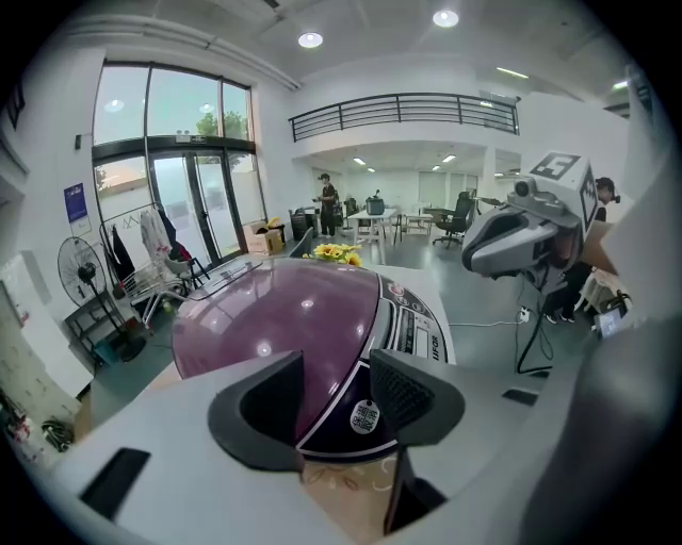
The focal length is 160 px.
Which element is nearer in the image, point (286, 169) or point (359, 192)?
point (286, 169)

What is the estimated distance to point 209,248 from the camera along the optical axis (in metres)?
2.825

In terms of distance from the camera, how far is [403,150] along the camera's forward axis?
3.754 meters

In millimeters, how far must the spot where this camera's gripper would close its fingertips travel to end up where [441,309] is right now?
482

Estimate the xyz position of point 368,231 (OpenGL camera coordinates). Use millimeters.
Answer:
(970, 1254, -4666)

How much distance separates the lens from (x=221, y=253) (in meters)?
3.110

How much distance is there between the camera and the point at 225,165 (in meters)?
2.666

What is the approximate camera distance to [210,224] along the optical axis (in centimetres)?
274.5

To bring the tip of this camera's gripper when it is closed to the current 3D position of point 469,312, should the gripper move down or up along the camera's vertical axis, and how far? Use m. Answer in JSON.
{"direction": "down", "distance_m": 0.359}

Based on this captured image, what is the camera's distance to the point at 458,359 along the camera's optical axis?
97.2 cm

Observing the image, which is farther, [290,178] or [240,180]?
[290,178]

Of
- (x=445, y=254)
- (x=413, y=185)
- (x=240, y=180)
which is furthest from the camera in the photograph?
(x=413, y=185)

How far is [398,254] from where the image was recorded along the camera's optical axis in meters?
2.822

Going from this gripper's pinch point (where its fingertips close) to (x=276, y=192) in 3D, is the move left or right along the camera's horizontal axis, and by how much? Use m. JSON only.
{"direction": "left", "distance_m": 1.603}

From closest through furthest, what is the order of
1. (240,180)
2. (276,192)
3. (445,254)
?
(445,254) < (240,180) < (276,192)

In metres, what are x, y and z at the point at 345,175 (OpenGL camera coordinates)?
(0.389, 3.806, -5.632)

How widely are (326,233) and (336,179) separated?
99.00 inches

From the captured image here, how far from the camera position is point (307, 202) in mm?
5242

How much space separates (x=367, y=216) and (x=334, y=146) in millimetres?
3004

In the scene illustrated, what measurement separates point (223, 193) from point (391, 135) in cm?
411.3

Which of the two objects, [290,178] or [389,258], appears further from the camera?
[290,178]

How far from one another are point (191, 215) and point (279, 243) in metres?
1.947

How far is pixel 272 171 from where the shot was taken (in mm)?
3640

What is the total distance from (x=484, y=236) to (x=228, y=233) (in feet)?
13.441

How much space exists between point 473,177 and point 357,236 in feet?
23.292

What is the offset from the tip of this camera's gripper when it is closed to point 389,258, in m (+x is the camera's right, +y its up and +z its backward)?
(0.924, 0.317, -2.587)

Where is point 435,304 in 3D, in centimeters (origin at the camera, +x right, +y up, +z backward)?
(32.8, -10.5, -47.5)
